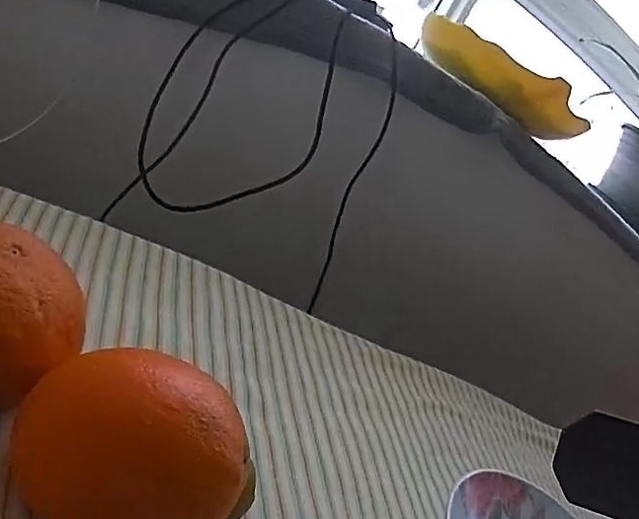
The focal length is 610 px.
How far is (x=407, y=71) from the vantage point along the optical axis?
0.496 metres

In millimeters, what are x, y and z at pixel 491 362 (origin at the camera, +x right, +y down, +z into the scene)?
(195, 104, 655)

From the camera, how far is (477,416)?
0.432m

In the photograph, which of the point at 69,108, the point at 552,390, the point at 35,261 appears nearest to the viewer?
the point at 35,261

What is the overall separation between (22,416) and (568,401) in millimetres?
702

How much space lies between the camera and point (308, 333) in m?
0.379

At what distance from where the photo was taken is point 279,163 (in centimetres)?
49.6

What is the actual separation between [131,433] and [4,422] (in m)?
0.073

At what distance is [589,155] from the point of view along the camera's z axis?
2.845ft

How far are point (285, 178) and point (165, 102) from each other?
116mm

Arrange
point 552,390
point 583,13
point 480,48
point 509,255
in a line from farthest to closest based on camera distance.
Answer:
point 583,13 > point 552,390 > point 509,255 > point 480,48

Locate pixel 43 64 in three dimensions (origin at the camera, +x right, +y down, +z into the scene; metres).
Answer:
(-0.199, -0.161, 0.422)

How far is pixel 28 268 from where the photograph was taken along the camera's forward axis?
7.35 inches

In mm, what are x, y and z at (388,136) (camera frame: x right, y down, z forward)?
(62, -105, 511)

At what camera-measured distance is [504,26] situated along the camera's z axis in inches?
50.91

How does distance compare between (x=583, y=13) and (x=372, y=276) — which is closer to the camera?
(x=372, y=276)

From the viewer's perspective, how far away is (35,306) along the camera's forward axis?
0.179 m

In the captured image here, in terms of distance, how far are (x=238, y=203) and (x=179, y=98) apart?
102mm

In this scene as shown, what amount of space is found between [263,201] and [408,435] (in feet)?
0.791

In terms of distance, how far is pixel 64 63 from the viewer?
1.395ft

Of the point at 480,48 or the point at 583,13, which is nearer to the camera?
the point at 480,48

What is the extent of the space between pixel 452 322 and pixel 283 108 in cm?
27.9

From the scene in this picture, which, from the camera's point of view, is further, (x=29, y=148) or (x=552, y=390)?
(x=552, y=390)
